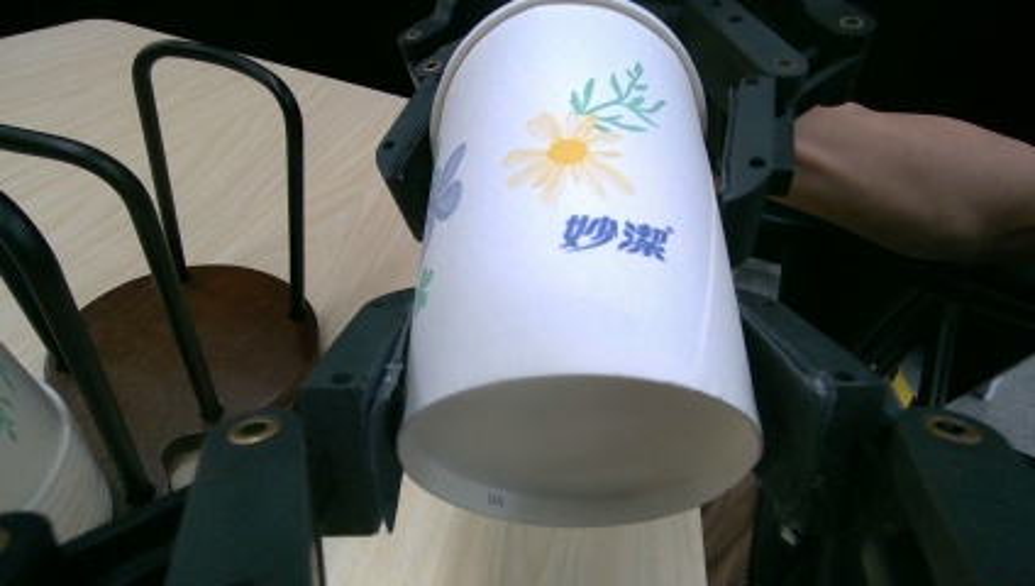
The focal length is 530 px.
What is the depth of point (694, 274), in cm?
6.8
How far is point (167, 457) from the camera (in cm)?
20.4
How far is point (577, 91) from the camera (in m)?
0.08
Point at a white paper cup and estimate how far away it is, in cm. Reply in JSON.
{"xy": [579, 421], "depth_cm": 6.5}
